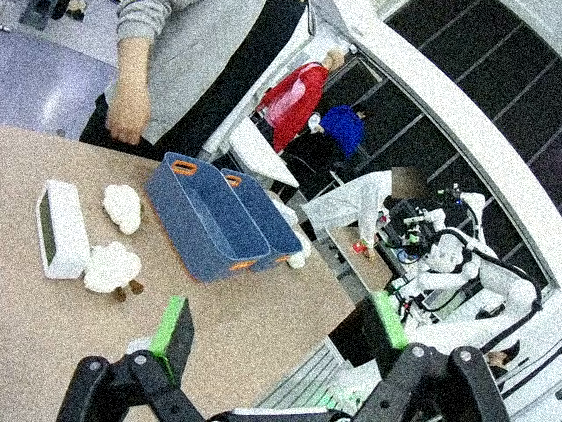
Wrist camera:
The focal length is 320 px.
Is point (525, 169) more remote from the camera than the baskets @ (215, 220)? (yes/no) Yes.
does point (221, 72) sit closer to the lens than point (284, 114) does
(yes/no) Yes.
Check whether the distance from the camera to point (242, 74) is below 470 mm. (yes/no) No.
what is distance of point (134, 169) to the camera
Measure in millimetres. 671
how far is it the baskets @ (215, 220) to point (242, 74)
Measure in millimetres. 393
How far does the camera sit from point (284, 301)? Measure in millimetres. 791
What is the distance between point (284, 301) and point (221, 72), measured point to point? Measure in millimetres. 611
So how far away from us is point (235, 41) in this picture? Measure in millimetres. 692
